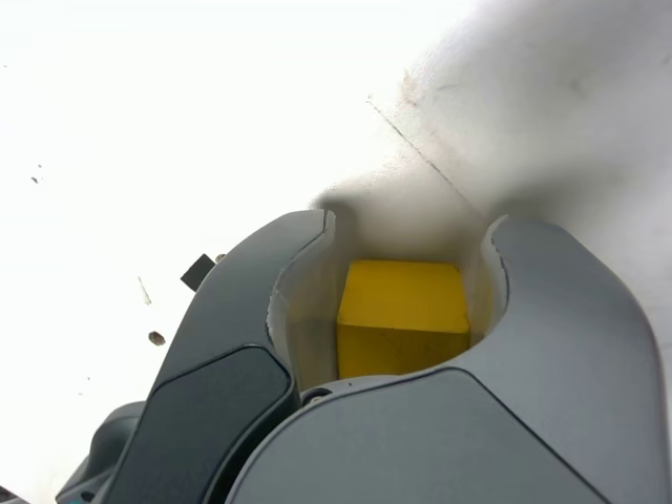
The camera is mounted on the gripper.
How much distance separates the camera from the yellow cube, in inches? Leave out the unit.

4.9

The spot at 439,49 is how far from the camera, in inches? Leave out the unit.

4.8

